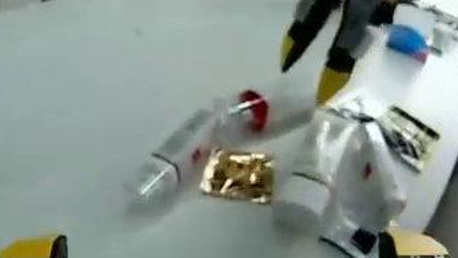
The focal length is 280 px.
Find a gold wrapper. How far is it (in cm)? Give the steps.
Pixel: (237, 174)
Opposite edges: (205, 171), (272, 179)
Apparent span = √((272 − 205)² + (179 − 171)²) = 67 px
Real span ≈ 6.4 cm
Depth = focal length × real span / apparent span = 280 × 6.4 / 67 = 26.7 cm
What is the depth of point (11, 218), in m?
0.185
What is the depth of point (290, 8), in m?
0.892
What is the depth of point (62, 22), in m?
0.619
